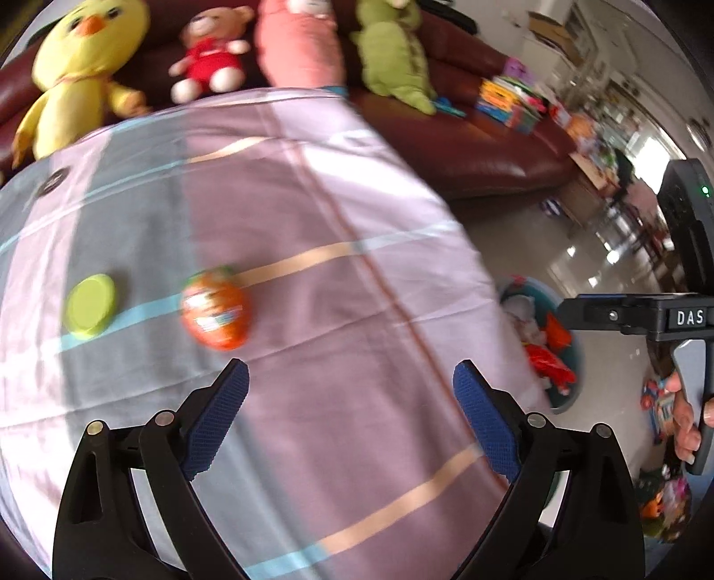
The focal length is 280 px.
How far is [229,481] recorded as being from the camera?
5.14 inches

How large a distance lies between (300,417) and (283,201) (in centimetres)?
20.8

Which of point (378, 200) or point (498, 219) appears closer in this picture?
point (378, 200)

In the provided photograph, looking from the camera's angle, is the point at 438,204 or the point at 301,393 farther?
the point at 438,204

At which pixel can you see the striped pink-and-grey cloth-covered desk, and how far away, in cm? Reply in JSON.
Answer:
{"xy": [313, 214], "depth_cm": 26.9}

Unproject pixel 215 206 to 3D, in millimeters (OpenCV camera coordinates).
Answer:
(-137, -85, 250)

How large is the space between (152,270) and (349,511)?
0.796 ft

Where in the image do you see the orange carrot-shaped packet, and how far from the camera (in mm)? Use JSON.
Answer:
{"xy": [217, 312], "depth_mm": 173}

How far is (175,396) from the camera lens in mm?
150

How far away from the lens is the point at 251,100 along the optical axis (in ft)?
1.219

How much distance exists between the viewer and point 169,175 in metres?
0.262

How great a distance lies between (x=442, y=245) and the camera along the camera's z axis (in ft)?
0.933

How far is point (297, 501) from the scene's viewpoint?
134 millimetres

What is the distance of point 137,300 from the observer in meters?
0.177

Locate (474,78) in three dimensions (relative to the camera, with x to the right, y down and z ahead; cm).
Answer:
(67.3, -113.9, 103.4)

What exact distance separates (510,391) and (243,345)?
0.749 feet

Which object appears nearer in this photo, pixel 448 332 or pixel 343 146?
pixel 448 332

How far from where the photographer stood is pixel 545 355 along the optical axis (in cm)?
23.9

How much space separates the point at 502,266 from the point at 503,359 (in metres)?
1.035
